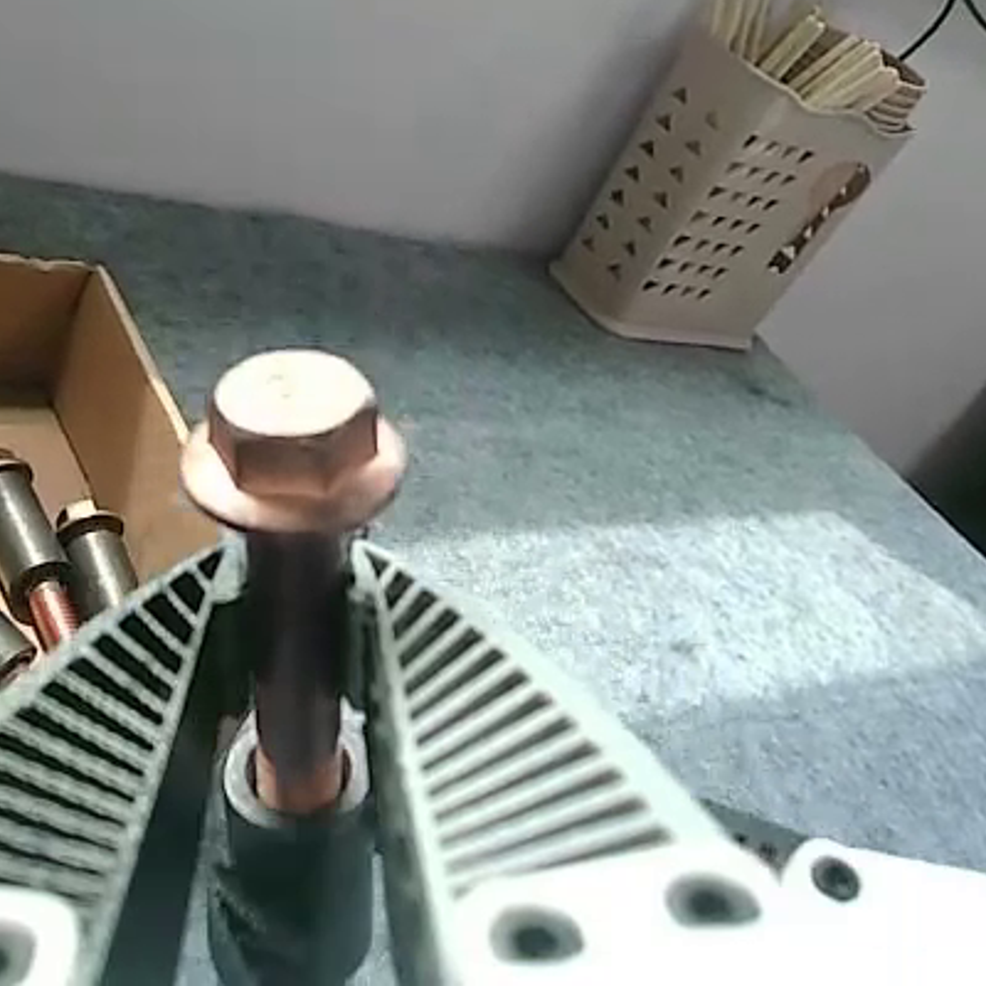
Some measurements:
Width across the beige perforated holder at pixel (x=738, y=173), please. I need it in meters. 0.121 metres.
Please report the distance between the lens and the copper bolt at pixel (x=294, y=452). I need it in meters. 0.105 metres.
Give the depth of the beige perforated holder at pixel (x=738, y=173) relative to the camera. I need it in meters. 0.538 metres.
